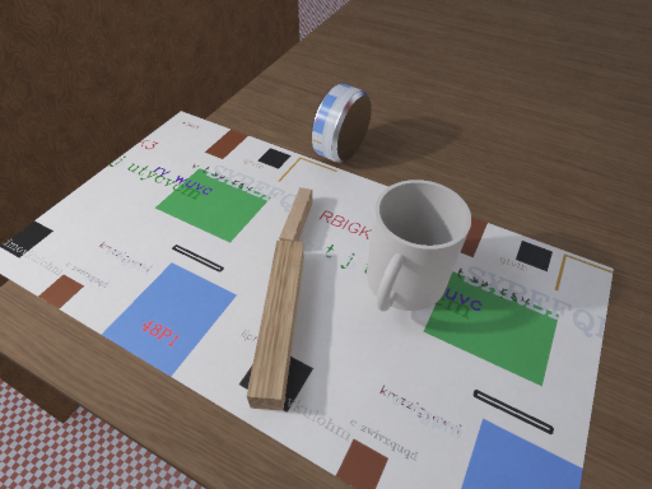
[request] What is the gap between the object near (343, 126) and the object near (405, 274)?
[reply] 0.121 m
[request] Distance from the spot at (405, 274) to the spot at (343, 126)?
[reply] 0.197 m
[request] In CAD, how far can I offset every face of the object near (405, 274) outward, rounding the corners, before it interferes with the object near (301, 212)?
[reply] 0.074 m
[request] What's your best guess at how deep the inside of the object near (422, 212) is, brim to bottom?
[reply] 0.083 m
